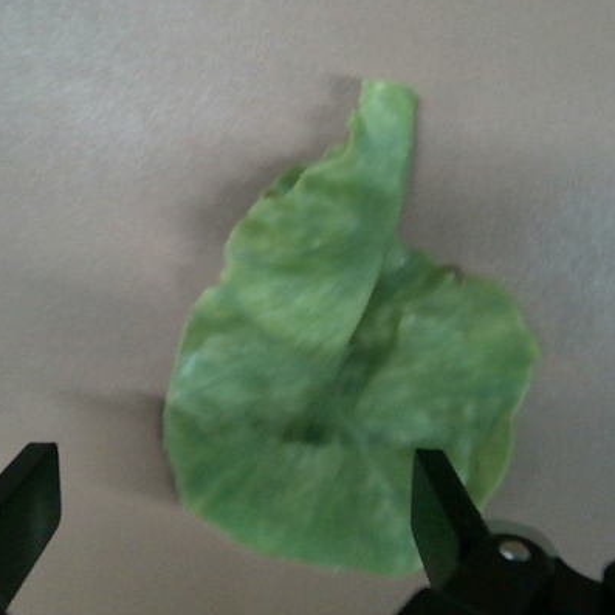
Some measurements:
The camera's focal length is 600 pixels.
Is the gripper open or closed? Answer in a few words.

It is open.

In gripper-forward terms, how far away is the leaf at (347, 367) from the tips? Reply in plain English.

17 mm in the pointing direction.

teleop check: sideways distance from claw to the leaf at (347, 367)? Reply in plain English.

About 32 mm right.

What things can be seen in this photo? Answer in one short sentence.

A green lettuce-like leaf lies on a plain greyish-beige surface, with two black gripper fingers at the bottom edge.

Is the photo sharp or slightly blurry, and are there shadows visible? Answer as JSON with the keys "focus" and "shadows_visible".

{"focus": "slightly blurry", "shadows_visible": true}

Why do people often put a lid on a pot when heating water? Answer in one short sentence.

A lid keeps the heat in, so the water boils faster.

